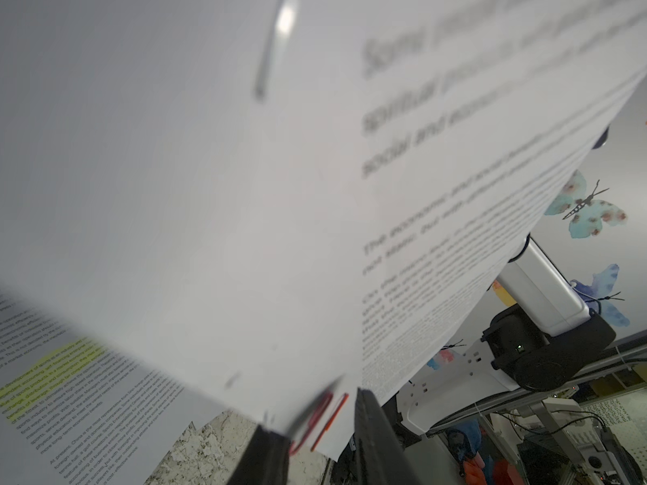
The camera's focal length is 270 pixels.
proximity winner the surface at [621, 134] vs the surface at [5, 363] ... the surface at [5, 363]
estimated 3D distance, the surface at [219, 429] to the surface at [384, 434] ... 41.7 centimetres
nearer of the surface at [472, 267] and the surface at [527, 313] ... the surface at [472, 267]
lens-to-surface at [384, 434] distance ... 6.8 centimetres
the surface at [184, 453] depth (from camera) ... 34.2 centimetres
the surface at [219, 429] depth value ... 38.8 centimetres
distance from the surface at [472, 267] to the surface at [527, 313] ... 28.7 centimetres
